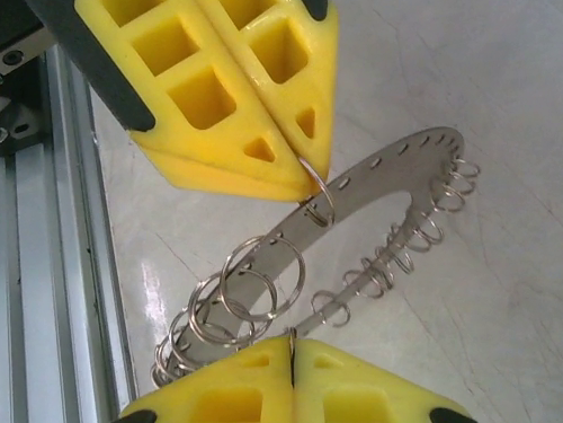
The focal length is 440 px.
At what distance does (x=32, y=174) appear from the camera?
0.314 m

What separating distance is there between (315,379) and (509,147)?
25.0cm

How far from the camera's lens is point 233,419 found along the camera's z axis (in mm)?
74

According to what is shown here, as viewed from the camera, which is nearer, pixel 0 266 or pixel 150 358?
pixel 150 358

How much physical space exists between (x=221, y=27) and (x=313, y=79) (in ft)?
0.069

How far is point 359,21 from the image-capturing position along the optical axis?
0.330m

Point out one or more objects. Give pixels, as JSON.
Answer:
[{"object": "keyring", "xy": [381, 186]}]

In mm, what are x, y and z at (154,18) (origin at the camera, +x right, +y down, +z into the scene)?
(-24, -36, 82)

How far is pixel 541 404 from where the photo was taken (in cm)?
21.5

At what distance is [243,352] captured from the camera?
0.083 m

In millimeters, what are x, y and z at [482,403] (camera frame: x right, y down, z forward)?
(99, 94, 219)

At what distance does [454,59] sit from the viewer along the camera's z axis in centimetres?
30.4

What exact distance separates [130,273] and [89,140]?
0.111 meters

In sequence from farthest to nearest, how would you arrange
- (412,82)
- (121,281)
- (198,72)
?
(412,82)
(121,281)
(198,72)

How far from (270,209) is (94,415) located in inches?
5.91

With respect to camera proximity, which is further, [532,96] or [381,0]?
[381,0]

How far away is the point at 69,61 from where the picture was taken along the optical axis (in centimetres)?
35.5

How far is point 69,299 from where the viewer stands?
0.891ft
